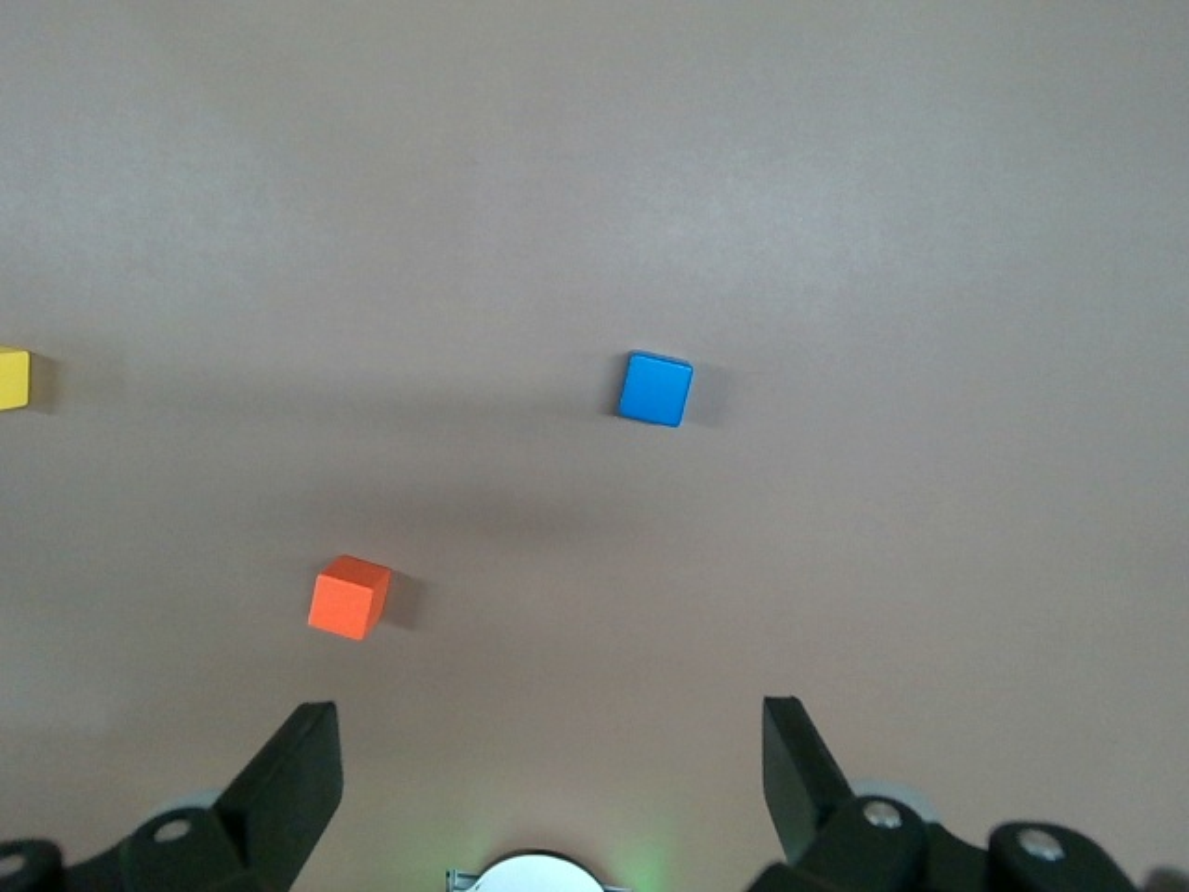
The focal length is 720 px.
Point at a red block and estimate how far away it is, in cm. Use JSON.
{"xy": [353, 586], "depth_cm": 60.7}
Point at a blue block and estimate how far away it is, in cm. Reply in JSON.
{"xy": [658, 381], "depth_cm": 55.8}
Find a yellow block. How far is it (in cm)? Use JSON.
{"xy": [13, 361], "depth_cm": 61.4}
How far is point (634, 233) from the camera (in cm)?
58.2
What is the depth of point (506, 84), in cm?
56.5
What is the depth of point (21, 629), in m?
0.686
